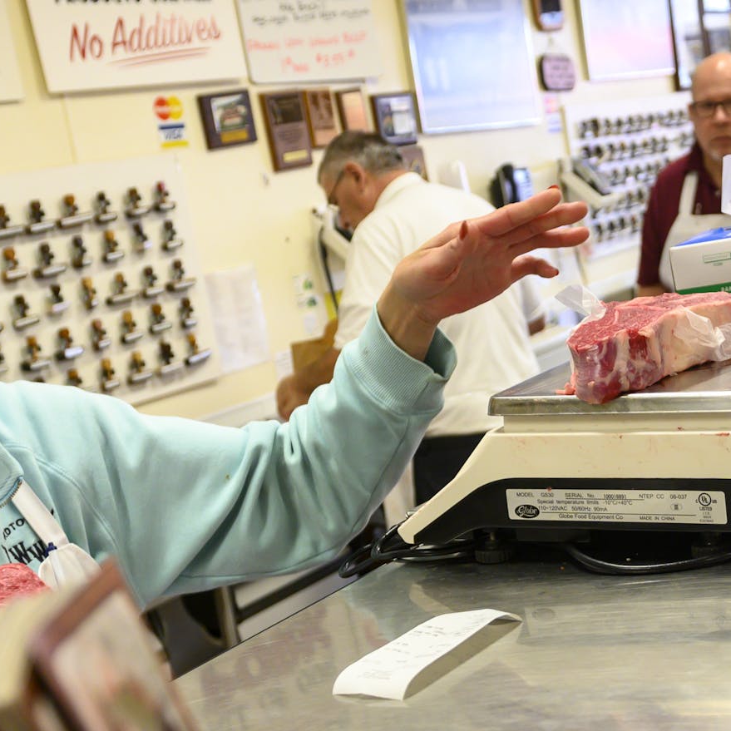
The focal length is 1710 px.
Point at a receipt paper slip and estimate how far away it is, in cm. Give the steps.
Position in the image: (419, 655)
Endpoints: (335, 693), (517, 617)
Apparent size = sqrt((517 - 335)**2 + (693 - 617)**2) = 197 px
True size ~ 17.0 cm
Depth = focal length * true size / apparent size = 1710 * 17.0 / 197 = 147.6 cm
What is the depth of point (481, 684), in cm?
142.2
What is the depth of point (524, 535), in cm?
160.9
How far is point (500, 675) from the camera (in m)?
1.429
